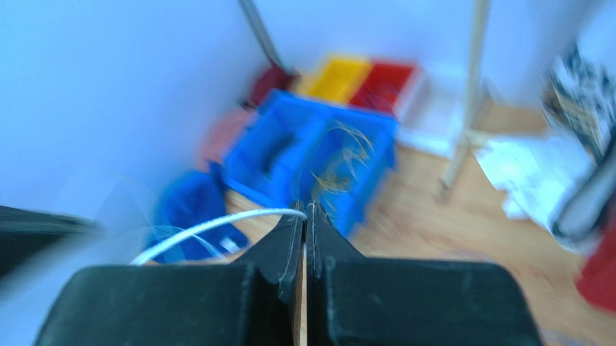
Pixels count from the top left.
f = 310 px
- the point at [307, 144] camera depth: 0.613 metres
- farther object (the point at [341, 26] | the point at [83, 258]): The point at [341, 26]
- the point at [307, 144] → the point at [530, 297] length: 0.434 metres
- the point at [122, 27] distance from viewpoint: 0.623 metres
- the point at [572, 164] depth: 0.475 metres
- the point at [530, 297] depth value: 0.448 metres
